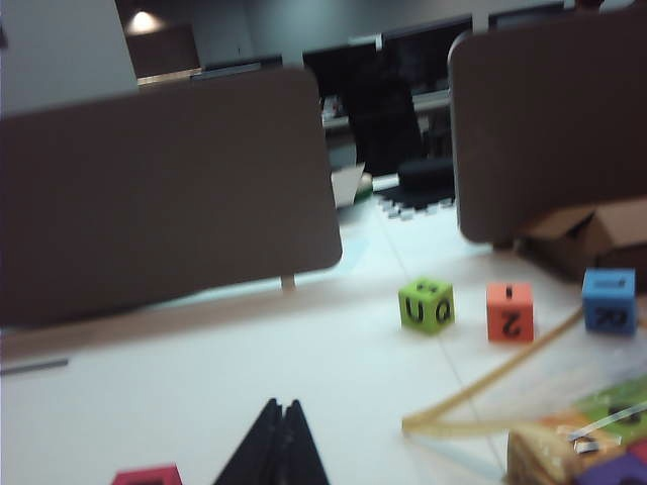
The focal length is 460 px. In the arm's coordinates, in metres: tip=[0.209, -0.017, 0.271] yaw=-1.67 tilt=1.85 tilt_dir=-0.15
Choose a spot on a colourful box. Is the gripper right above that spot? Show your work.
Colourful box: at (576, 456)
Spot straight below the gripper: below the picture
Offset right in the picture ≈ 0.142 m
Offset up in the picture ≈ 0.173 m
Picture right, in the arm's axes = (cos(yaw), sin(yaw)) = (cos(-1.67), sin(-1.67)) = (-0.099, -0.995)
Picture up, in the arm's axes = (-sin(yaw), cos(yaw)) = (0.995, -0.099)
Move = offset right * picture right + offset up * picture up = 0.142 * (-0.099, -0.995) + 0.173 * (0.995, -0.099) = (0.158, -0.158) m
Target = tip + move = (0.209, -0.017) + (0.158, -0.158) = (0.367, -0.175) m
Distance to move = sqrt(0.158^2 + (-0.158)^2) = 0.223 m
Lined up (within 0.02 m)? 0.223 >= 0.02, so no
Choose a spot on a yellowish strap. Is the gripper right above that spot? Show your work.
Yellowish strap: at (477, 386)
Spot straight below the gripper: below the picture
Offset right in the picture ≈ 0.123 m
Offset up in the picture ≈ 0.342 m
Picture right, in the arm's axes = (cos(yaw), sin(yaw)) = (cos(-1.67), sin(-1.67)) = (-0.099, -0.995)
Picture up, in the arm's axes = (-sin(yaw), cos(yaw)) = (0.995, -0.099)
Move = offset right * picture right + offset up * picture up = 0.123 * (-0.099, -0.995) + 0.342 * (0.995, -0.099) = (0.328, -0.156) m
Target = tip + move = (0.209, -0.017) + (0.328, -0.156) = (0.537, -0.173) m
Distance to move = sqrt(0.328^2 + (-0.156)^2) = 0.363 m
Lined up (within 0.02 m)? 0.363 >= 0.02, so no
